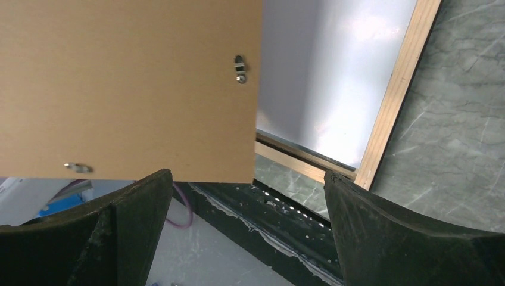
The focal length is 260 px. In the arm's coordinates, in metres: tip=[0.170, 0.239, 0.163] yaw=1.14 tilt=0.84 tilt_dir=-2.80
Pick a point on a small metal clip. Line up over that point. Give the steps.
Small metal clip: pixel (239, 59)
Spot straight below the gripper: (343, 125)
Gap right in the picture ≈ -0.058 m
Gap up in the picture ≈ 0.064 m
Picture right, in the arm's axes = (cos(yaw), sin(yaw)) = (cos(1.14), sin(1.14)) = (0.418, 0.909)
Picture up, in the arm's axes = (-sin(yaw), cos(yaw)) = (-0.909, 0.418)
Move = gap right × picture right + gap up × picture up = -0.058 × (0.418, 0.909) + 0.064 × (-0.909, 0.418) = (-0.082, -0.026) m
New position = tip + move = (0.170, 0.239) + (-0.082, -0.026) = (0.088, 0.213) m
Length of the move = √((-0.082)² + (-0.026)²) = 0.086 m
Lined up to begin with (within 0.02 m)? 0.086 ≥ 0.02, so no
